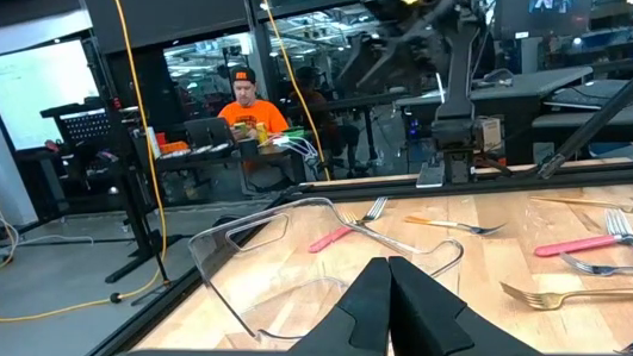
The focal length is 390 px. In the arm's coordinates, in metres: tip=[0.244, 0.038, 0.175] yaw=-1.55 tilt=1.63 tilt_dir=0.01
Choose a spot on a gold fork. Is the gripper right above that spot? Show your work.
Gold fork: at (548, 300)
Spot straight below the gripper: below the picture
Error right in the picture ≈ 0.169 m
Error up in the picture ≈ 0.244 m
Picture right, in the arm's axes = (cos(yaw), sin(yaw)) = (cos(-1.55), sin(-1.55)) = (0.021, -1.000)
Picture up, in the arm's axes = (-sin(yaw), cos(yaw)) = (1.000, 0.021)
Move = error right * picture right + error up * picture up = 0.169 * (0.021, -1.000) + 0.244 * (1.000, 0.021) = (0.248, -0.164) m
New position = tip + move = (0.244, 0.038) + (0.248, -0.164) = (0.492, -0.126) m
Length of the move = sqrt(0.248^2 + (-0.164)^2) = 0.297 m
Lined up (within 0.02 m)? 0.297 >= 0.02, so no
